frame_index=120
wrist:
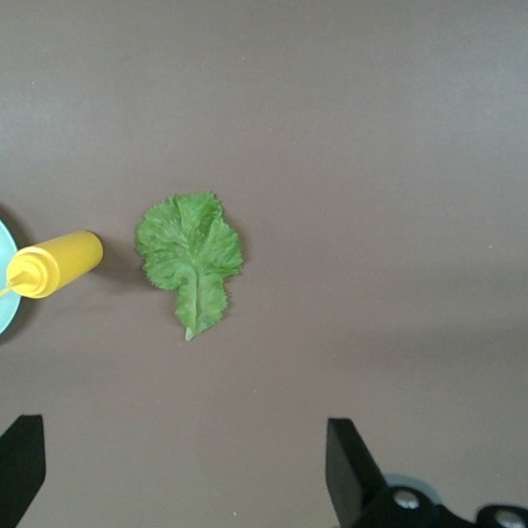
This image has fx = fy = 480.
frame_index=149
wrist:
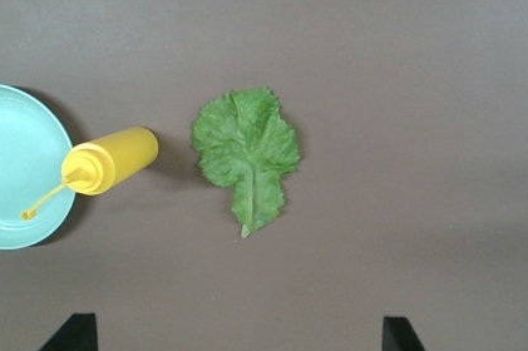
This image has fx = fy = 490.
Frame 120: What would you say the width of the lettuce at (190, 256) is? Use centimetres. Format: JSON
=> {"estimate_cm": 11.2}
